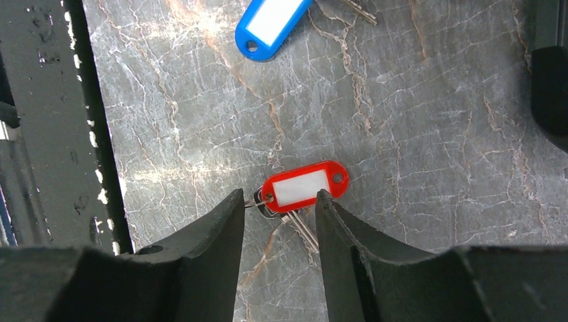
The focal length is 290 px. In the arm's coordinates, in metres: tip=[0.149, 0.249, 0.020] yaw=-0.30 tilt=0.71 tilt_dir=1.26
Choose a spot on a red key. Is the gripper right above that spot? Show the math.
Red key: at (305, 186)
Where the gripper would land: (279, 194)
Error right in the image ~ 0.013 m
Error up in the image ~ 0.004 m
Image right, in the arm's axes = (cos(yaw), sin(yaw)) = (cos(-0.30), sin(-0.30)) = (0.955, -0.296)
Image up, in the arm's axes = (-sin(yaw), cos(yaw)) = (0.296, 0.955)
Move = error right * image right + error up * image up = 0.013 * (0.955, -0.296) + 0.004 * (0.296, 0.955) = (0.014, 0.000) m
New position = tip + move = (0.149, 0.249) + (0.014, 0.000) = (0.163, 0.249) m
Distance to move = sqrt(0.014**2 + 0.000**2) = 0.014 m
Lined up (within 0.02 m)? 0.014 < 0.02, so yes
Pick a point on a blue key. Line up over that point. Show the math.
Blue key: at (271, 23)
Where the gripper would land: (279, 194)
Error right in the image ~ -0.003 m
Error up in the image ~ 0.084 m
Image right, in the arm's axes = (cos(yaw), sin(yaw)) = (cos(-0.30), sin(-0.30)) = (0.955, -0.296)
Image up, in the arm's axes = (-sin(yaw), cos(yaw)) = (0.296, 0.955)
Move = error right * image right + error up * image up = -0.003 * (0.955, -0.296) + 0.084 * (0.296, 0.955) = (0.022, 0.081) m
New position = tip + move = (0.149, 0.249) + (0.022, 0.081) = (0.171, 0.330) m
Distance to move = sqrt(0.022**2 + 0.081**2) = 0.084 m
Lined up to begin with (within 0.02 m)? 0.084 >= 0.02, so no
